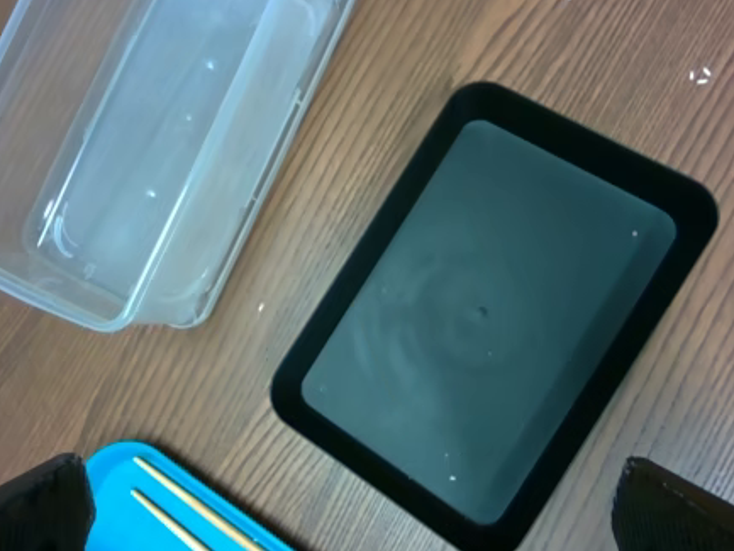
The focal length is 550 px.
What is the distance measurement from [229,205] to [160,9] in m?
0.206

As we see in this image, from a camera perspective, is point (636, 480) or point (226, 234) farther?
point (226, 234)

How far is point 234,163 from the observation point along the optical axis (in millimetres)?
388

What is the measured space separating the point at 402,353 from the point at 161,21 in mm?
351

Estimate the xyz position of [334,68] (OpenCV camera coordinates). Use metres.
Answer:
(-0.026, -0.165, 0.441)

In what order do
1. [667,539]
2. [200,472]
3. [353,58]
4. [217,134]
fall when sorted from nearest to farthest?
[667,539], [217,134], [200,472], [353,58]

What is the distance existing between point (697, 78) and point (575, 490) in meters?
0.296

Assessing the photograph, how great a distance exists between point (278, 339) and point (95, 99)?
10.46 inches

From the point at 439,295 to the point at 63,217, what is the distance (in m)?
0.323

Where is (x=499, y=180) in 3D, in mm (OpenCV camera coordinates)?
(95, -68, 401)

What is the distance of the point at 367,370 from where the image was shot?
0.398 metres

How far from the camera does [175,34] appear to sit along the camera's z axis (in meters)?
0.467

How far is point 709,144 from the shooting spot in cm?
38.2

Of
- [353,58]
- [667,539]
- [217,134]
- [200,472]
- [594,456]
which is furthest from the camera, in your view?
[353,58]

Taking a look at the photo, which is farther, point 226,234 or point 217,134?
point 226,234

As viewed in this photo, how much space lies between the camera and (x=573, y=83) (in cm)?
40.6

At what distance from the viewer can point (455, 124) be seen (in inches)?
16.02

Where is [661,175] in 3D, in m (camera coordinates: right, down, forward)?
(0.186, -0.063, 0.352)

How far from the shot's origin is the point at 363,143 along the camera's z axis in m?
0.427

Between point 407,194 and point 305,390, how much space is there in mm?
163

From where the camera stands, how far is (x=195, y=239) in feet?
1.238

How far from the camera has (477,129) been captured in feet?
1.343

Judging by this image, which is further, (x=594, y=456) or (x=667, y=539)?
(x=594, y=456)
